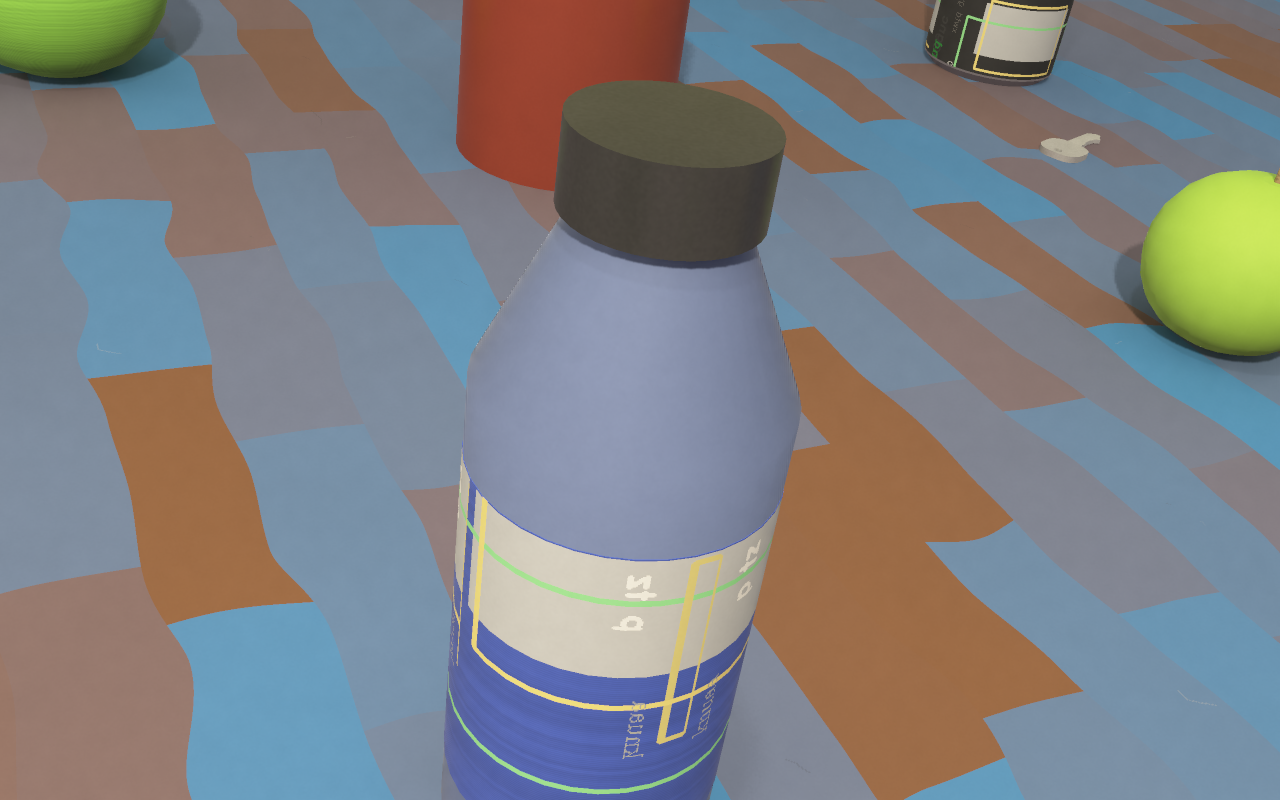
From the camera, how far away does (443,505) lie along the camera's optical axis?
1.017 ft

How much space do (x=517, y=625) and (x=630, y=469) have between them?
3.6 cm

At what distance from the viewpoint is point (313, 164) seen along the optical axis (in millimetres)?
462

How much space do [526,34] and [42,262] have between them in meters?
0.174

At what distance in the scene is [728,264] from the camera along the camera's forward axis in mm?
170

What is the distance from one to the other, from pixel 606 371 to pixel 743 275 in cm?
2.3

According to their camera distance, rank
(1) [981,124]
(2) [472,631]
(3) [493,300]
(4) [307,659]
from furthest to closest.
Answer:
(1) [981,124] → (3) [493,300] → (4) [307,659] → (2) [472,631]

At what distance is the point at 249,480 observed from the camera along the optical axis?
308 mm

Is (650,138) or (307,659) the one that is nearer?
(650,138)

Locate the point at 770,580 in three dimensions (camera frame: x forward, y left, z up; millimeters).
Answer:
(302, -31, -43)

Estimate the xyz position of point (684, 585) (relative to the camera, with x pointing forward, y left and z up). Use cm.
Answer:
(18.3, -0.6, -2.7)

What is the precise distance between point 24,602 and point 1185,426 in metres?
0.319

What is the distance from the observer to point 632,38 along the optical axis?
0.443 m

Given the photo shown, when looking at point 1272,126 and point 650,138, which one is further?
point 1272,126

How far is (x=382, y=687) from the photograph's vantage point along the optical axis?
0.259 m

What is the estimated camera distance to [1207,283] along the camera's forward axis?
400 mm

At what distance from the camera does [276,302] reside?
37.9 cm
